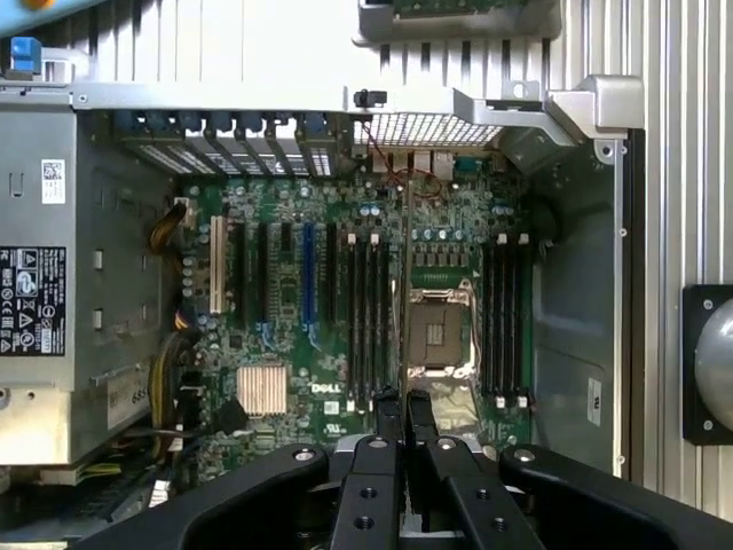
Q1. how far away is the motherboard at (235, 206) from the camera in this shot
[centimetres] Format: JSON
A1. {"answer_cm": 41.1}

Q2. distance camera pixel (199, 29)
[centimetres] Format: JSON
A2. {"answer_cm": 42.5}

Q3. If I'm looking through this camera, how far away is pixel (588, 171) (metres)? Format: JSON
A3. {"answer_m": 0.312}

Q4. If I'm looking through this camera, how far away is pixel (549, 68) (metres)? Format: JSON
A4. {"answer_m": 0.437}

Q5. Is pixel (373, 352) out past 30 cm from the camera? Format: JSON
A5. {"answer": true}

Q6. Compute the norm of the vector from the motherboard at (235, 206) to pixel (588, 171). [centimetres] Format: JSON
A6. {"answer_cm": 29.1}

